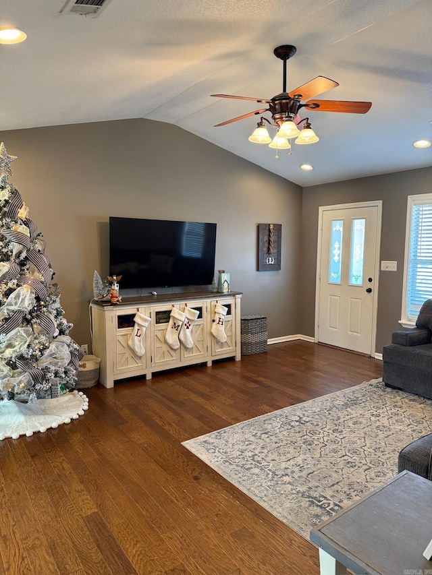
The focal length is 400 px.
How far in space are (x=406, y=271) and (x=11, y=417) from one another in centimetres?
459

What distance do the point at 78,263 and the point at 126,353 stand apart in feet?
3.65

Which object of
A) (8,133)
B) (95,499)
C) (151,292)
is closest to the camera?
(95,499)

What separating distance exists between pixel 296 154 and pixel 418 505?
4.38 meters

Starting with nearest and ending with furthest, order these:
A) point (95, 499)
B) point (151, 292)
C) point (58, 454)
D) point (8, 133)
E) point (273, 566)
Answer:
point (273, 566), point (95, 499), point (58, 454), point (8, 133), point (151, 292)

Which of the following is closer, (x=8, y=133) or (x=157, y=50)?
(x=157, y=50)

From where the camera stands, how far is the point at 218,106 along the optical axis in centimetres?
409

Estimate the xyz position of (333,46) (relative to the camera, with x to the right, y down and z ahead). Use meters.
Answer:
(0.84, -1.73, 2.85)

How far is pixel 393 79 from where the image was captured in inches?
123

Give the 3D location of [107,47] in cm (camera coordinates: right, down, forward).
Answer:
(-65, -143, 237)

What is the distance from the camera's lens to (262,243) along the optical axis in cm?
583

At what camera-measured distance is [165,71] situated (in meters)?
2.99

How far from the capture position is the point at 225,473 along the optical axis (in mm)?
2596

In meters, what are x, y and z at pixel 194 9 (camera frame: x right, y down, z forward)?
(-0.12, -1.49, 2.12)

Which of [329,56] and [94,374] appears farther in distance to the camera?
[94,374]

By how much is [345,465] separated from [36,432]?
2.32 metres

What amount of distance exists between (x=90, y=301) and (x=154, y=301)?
70 centimetres

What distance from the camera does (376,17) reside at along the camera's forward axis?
245cm

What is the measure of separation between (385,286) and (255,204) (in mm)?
2097

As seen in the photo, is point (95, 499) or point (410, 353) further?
point (410, 353)

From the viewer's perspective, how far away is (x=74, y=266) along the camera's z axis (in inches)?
170

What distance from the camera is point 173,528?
2084mm

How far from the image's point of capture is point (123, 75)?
2918mm
